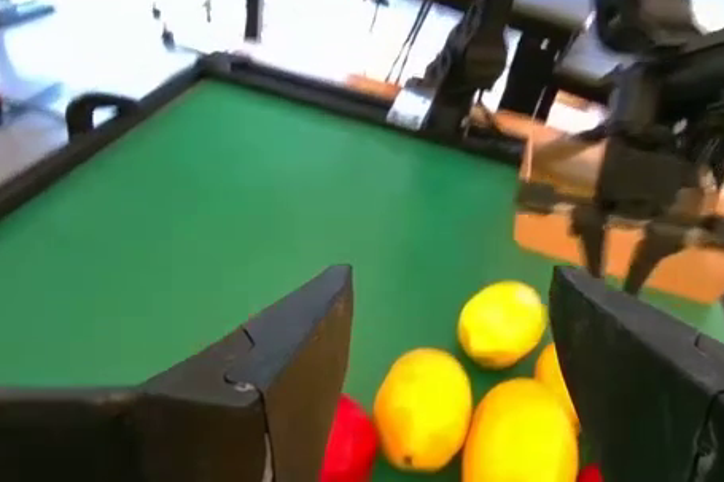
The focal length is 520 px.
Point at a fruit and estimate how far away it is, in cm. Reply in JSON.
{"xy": [424, 396], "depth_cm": 33.0}
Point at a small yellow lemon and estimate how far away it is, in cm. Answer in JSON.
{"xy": [522, 444], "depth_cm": 31.5}
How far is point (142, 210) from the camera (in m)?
0.498
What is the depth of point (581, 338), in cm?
9.0
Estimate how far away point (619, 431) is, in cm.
7.8
